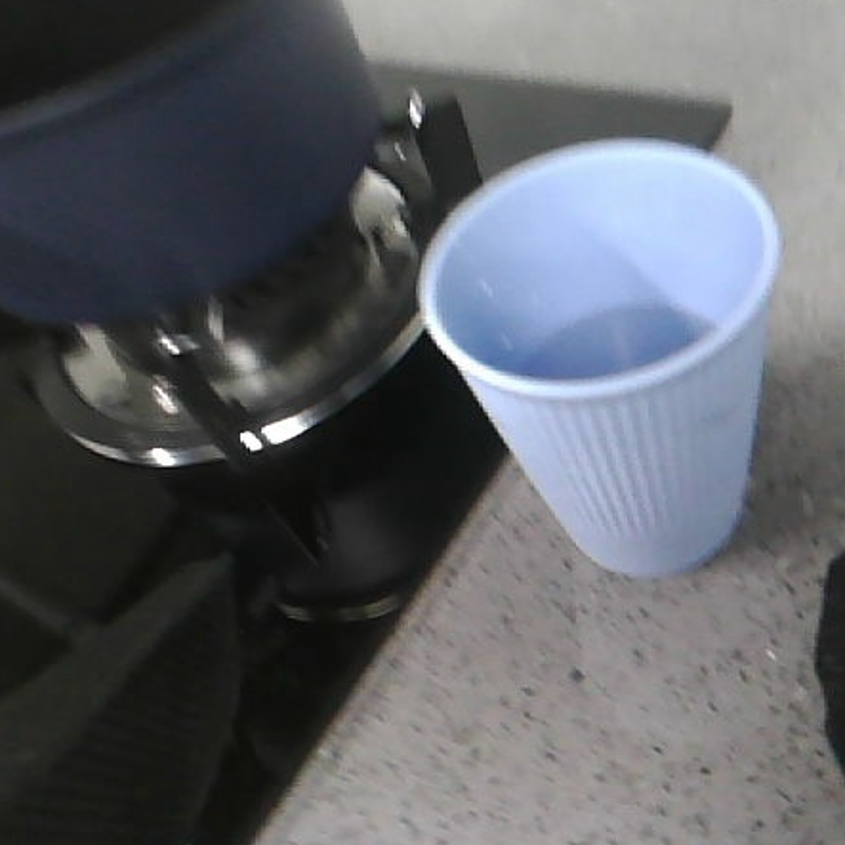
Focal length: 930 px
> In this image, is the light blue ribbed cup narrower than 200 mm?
Yep.
